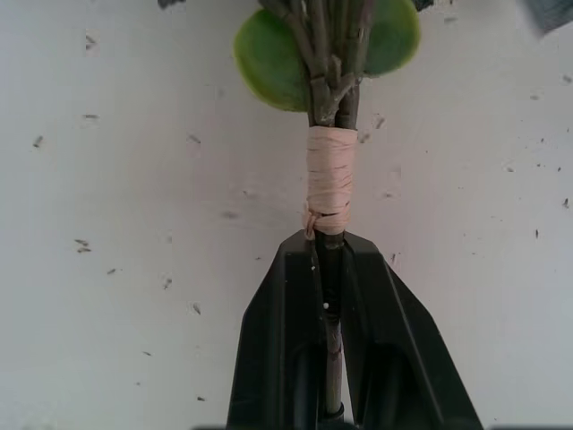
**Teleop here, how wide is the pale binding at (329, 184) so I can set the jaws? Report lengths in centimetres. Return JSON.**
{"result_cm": 1.0}

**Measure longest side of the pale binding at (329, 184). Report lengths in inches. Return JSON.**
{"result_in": 1.0}

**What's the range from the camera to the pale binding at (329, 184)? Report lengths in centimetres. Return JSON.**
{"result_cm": 8.2}

